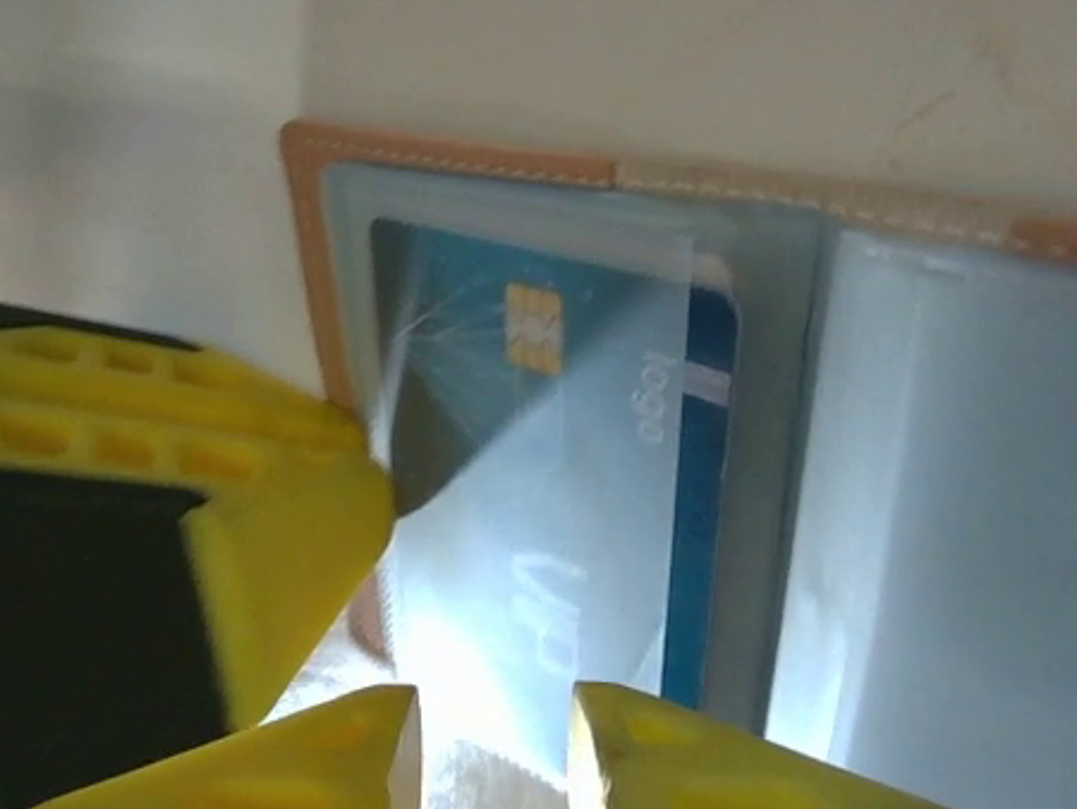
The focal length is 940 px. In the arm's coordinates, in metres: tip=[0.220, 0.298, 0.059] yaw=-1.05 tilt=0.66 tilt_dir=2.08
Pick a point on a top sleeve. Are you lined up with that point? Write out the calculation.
Top sleeve: at (549, 467)
Where the gripper would land if it went straight down: (666, 563)
Error right in the image ≈ -0.019 m
Error up in the image ≈ 0.007 m
Image right, in the arm's axes = (cos(yaw), sin(yaw)) = (cos(-1.05), sin(-1.05)) = (0.498, -0.867)
Image up, in the arm's axes = (-sin(yaw), cos(yaw)) = (0.867, 0.498)
Move = error right × image right + error up × image up = -0.019 × (0.498, -0.867) + 0.007 × (0.867, 0.498) = (-0.003, 0.020) m
Goal = tip + move = (0.220, 0.298) + (-0.003, 0.020) = (0.217, 0.318) m
Length of the move = √((-0.003)² + 0.020²) = 0.02022 m
Lined up (within 0.02 m)? 0.02022 ≥ 0.02, so no
